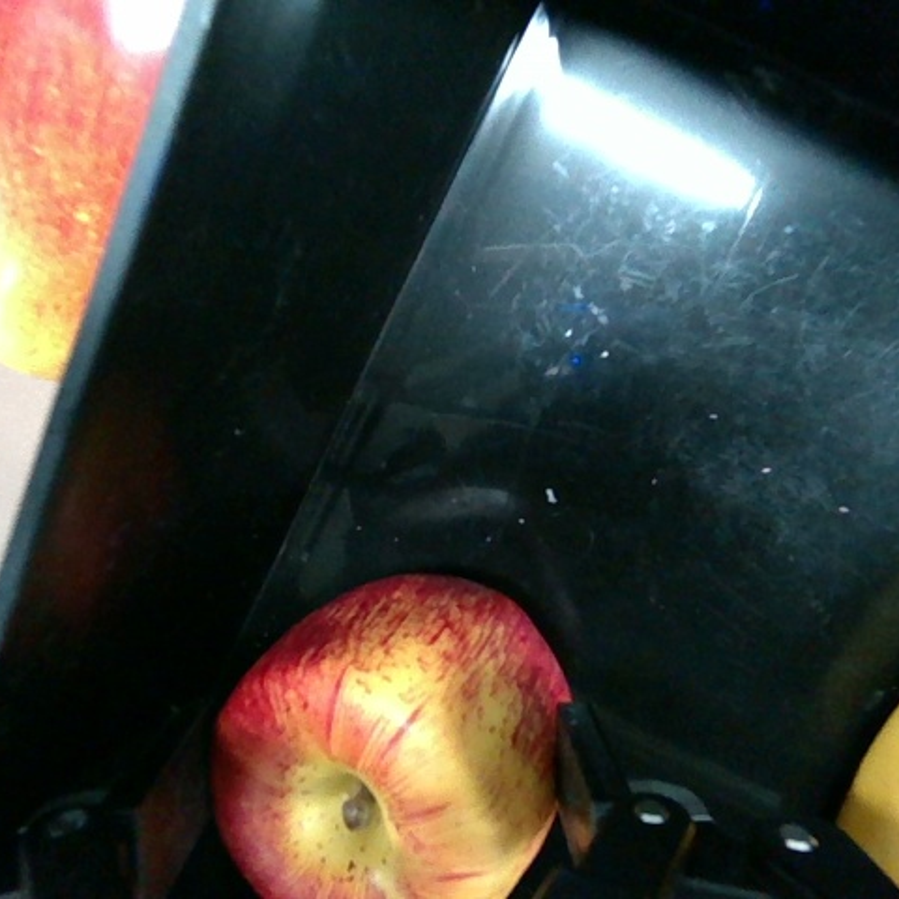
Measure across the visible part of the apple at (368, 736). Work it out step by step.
Real span ≈ 6.8 cm
Edge pixels: (216, 736), (555, 736)
Span in pixels = 555 − 216 = 339 px
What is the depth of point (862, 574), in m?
0.168
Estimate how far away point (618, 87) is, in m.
0.155
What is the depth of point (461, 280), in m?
0.171
